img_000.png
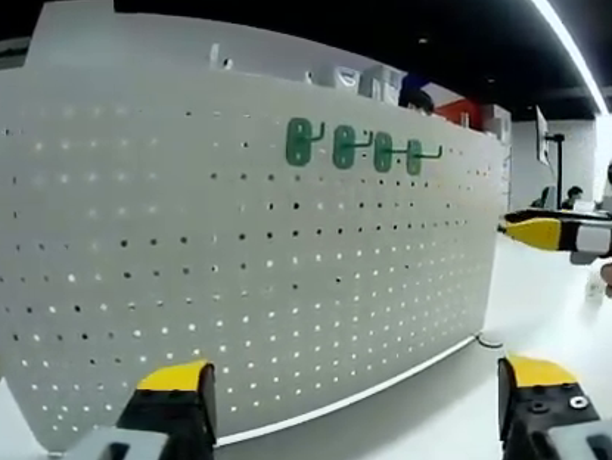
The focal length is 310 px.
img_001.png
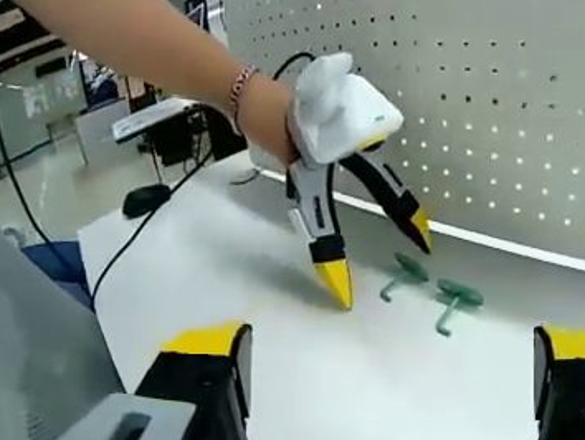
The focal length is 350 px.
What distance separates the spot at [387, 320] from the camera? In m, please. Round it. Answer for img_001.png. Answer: 0.3 m
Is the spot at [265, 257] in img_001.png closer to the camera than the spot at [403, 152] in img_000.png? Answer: no
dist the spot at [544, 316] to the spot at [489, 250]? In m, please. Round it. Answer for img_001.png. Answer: 0.1 m
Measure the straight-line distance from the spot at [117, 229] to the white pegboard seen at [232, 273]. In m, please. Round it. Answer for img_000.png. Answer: 0.1 m
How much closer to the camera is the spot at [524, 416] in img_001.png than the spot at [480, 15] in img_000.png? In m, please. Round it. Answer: 2.0 m
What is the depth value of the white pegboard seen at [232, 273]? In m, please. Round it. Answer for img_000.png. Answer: 0.3 m
